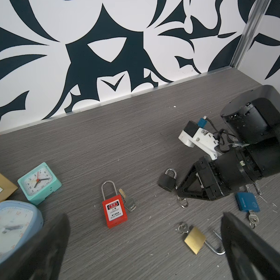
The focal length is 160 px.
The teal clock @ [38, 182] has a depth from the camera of 327 millimetres.
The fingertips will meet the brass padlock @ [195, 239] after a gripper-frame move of 97 millimetres right, 204 millimetres down and 113 millimetres forward.
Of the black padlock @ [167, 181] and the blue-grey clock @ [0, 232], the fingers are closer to the black padlock.
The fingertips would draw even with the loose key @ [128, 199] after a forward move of 180 millimetres.
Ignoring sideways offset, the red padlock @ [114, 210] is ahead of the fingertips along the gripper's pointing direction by 150 millimetres.
